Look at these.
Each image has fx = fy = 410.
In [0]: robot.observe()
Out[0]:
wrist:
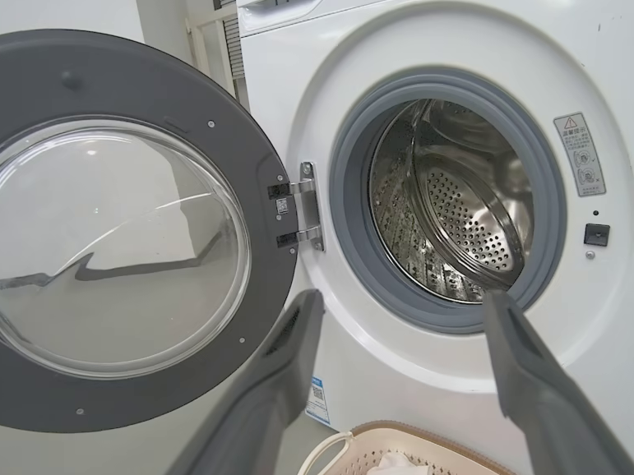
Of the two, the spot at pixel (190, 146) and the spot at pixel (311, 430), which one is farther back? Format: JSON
{"answer": "spot at pixel (311, 430)"}
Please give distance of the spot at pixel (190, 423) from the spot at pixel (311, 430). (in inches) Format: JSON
{"answer_in": 10.3}
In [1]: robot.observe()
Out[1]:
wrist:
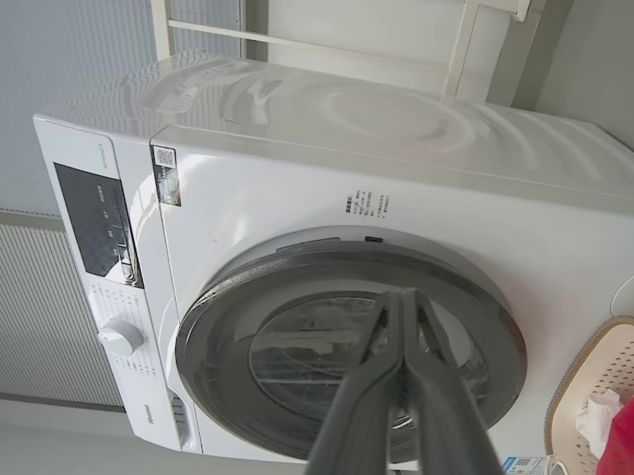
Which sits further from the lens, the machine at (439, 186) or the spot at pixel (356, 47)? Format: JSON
{"answer": "spot at pixel (356, 47)"}
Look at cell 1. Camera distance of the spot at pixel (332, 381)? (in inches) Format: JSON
{"answer_in": 25.0}
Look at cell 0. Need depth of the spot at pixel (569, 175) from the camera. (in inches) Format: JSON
{"answer_in": 14.3}
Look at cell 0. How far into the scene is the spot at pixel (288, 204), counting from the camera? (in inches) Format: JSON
{"answer_in": 23.7}
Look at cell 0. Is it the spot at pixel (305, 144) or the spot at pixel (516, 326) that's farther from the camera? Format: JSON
{"answer": "spot at pixel (305, 144)"}
